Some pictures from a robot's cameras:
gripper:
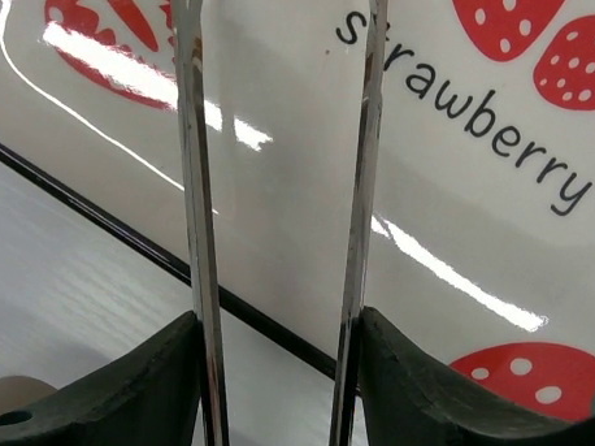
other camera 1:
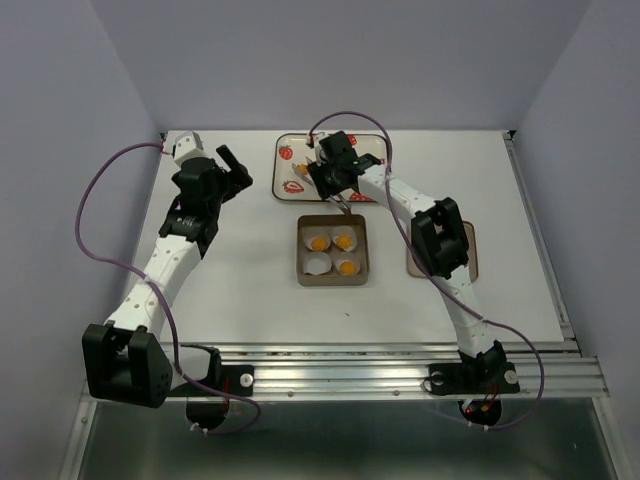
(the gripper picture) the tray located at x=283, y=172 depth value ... 7.2 inches
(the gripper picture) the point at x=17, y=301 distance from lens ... 7.5 inches
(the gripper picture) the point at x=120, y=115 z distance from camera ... 7.1 inches
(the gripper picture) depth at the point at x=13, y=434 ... 2.4 inches
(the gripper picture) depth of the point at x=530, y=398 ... 7.6 inches
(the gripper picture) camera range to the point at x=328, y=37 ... 7.0 inches
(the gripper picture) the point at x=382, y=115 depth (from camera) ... 7.2 inches
